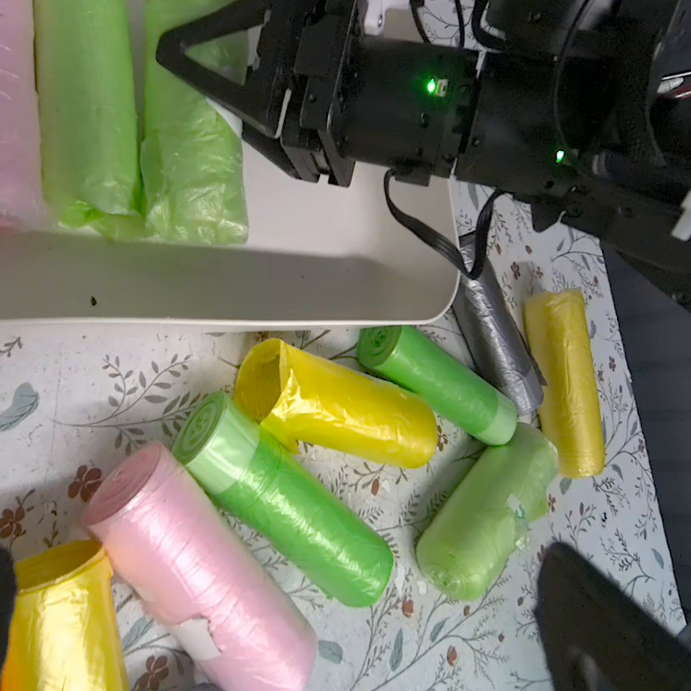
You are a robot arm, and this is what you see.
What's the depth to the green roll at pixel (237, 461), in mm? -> 272 millimeters
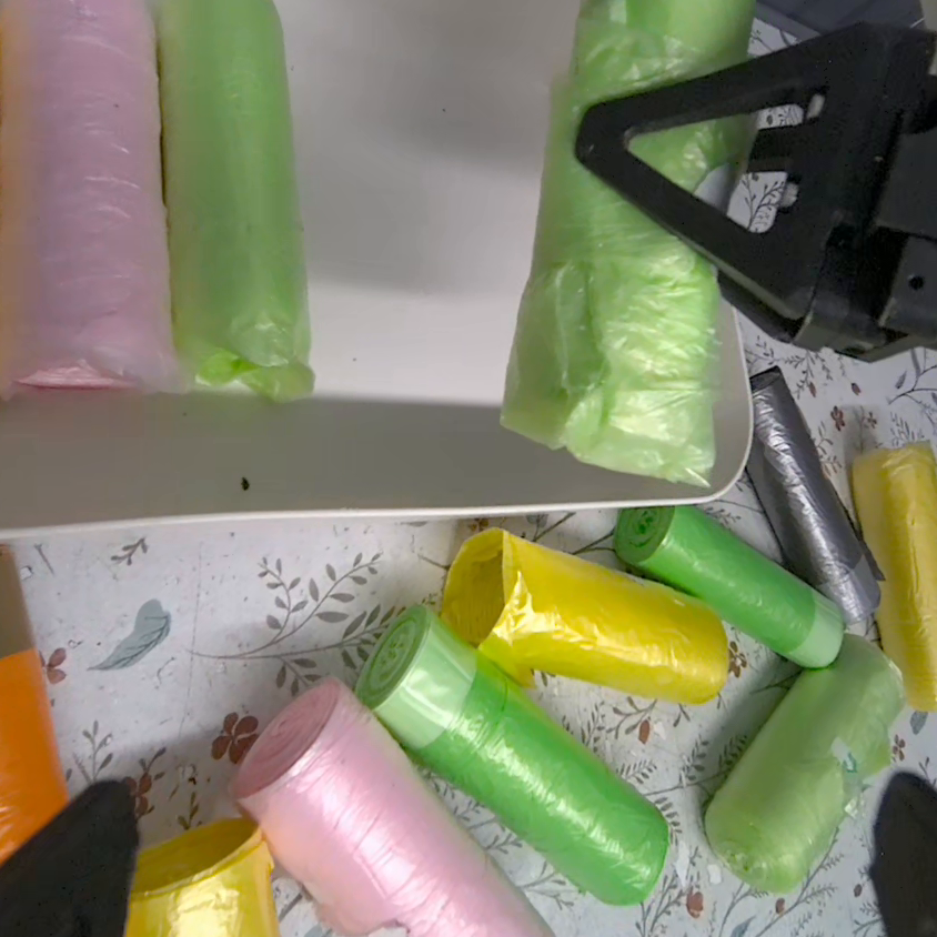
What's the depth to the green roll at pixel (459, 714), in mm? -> 278 millimeters
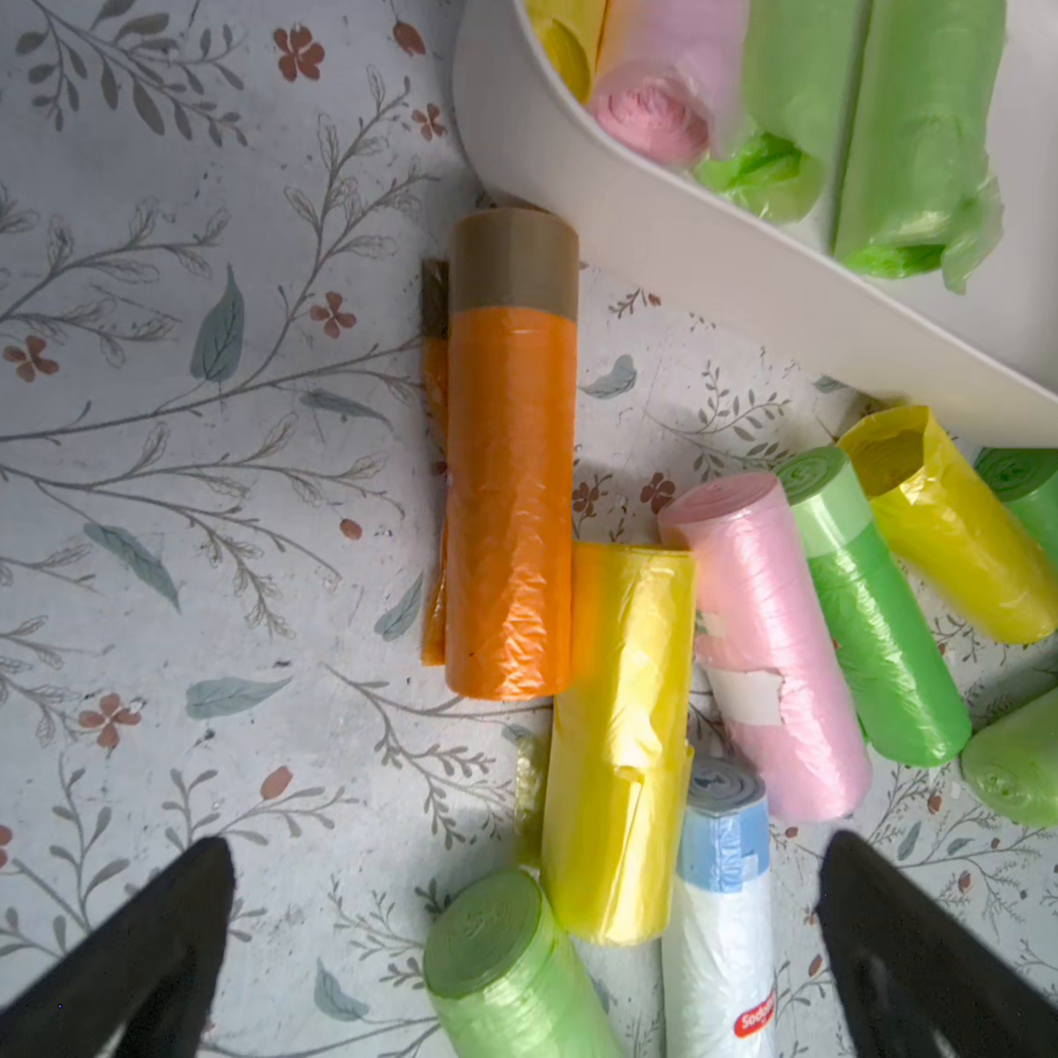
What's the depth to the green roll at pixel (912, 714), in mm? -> 265 millimeters
